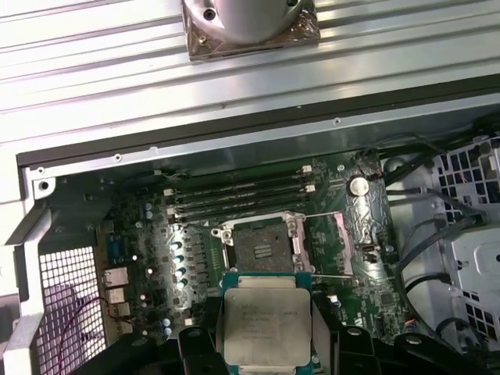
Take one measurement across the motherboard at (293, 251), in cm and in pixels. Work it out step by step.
Real size ≈ 30.2 cm
Endpoints: (109, 261), (394, 246)
Size in the image = sqrt((394 - 109)^2 + (261 - 246)^2) = 285 px
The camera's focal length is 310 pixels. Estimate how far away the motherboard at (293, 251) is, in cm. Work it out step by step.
Distance from the camera = focal length * real size / size in the image = 310 * 30.2 / 285 = 32.8 cm
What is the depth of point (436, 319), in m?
0.337
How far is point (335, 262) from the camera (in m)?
0.330
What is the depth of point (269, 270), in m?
0.328
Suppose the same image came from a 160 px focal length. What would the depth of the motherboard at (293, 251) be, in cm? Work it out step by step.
Distance from the camera = focal length * real size / size in the image = 160 * 30.2 / 285 = 17.0 cm
